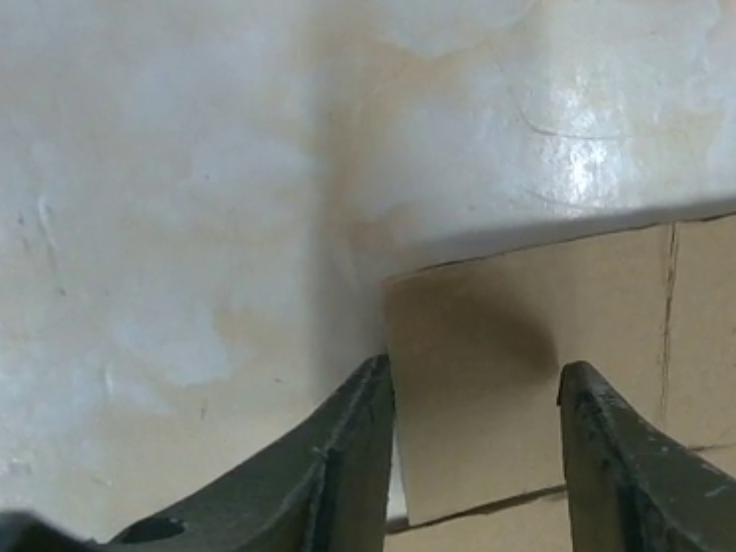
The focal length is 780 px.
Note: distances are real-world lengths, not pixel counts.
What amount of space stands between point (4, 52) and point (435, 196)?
0.072 m

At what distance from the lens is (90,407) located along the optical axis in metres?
0.148

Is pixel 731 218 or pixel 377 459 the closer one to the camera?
pixel 377 459

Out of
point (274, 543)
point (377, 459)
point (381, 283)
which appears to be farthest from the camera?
point (381, 283)

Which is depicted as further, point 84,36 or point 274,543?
point 84,36

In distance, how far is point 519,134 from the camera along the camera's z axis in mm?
141

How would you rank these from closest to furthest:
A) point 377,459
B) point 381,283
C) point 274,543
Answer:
point 274,543 < point 377,459 < point 381,283

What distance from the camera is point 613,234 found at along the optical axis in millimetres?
150

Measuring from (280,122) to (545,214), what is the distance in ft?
0.170

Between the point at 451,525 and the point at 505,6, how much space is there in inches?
4.21

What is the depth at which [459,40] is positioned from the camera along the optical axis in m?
0.134

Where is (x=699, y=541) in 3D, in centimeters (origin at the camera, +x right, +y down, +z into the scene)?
(2.9, 2.3, 6.4)

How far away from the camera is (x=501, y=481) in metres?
0.166

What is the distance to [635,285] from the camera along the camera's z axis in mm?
155

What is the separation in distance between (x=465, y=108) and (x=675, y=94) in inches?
1.63

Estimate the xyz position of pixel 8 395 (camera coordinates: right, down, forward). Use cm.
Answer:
(-6.2, 2.1, 14.5)

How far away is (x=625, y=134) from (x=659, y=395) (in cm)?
6.0

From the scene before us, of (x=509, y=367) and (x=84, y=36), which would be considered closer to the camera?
(x=84, y=36)

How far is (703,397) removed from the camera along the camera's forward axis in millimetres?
167

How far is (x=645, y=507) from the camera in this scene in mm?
79

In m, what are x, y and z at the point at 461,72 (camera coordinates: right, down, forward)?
(0.017, -0.036, 0.136)

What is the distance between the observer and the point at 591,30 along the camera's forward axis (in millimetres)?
137
